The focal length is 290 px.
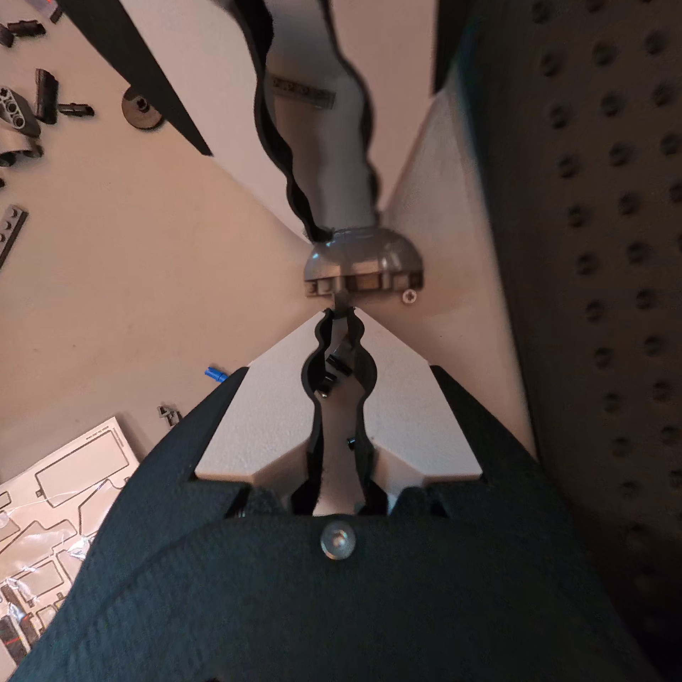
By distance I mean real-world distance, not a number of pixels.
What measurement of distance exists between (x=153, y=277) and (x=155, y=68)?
0.11m

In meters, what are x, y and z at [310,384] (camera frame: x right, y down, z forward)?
(-0.011, 0.015, 0.101)

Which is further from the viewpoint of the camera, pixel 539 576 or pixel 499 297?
pixel 499 297

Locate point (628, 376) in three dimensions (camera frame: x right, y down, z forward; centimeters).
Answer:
(13.5, 1.7, 13.4)

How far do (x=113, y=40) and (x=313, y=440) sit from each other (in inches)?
4.35

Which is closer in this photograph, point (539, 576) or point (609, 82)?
point (539, 576)

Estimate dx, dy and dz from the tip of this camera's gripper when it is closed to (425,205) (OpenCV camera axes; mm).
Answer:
(45, -57, 2)

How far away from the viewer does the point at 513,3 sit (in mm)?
125

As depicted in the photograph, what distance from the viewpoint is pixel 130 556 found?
5.1 cm

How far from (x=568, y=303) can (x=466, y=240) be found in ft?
0.19

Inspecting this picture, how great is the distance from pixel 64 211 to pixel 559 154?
0.26 meters

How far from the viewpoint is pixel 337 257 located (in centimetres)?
14.8

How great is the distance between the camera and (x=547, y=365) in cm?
14.1

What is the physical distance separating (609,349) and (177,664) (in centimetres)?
18.0

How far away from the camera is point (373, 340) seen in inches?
4.24

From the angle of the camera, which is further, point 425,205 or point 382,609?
point 425,205

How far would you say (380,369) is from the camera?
93mm

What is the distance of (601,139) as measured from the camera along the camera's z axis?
0.417 feet

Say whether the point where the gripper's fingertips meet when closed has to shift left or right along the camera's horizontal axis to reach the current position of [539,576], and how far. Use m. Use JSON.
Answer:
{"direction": "right", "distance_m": 0.031}

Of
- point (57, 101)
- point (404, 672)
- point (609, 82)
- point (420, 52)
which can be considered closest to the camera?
point (404, 672)

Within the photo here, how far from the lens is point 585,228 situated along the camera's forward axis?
0.428ft

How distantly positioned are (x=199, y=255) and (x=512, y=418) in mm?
198

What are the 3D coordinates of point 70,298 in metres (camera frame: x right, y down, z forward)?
(-0.158, -0.025, 0.168)

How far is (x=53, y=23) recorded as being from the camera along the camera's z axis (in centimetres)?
15.6

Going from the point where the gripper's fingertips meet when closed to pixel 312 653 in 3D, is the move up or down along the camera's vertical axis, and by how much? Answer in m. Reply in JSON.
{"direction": "down", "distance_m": 0.057}

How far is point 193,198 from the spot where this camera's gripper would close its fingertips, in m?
0.10

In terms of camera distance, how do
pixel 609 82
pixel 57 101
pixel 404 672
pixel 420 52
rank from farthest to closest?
pixel 57 101, pixel 609 82, pixel 420 52, pixel 404 672
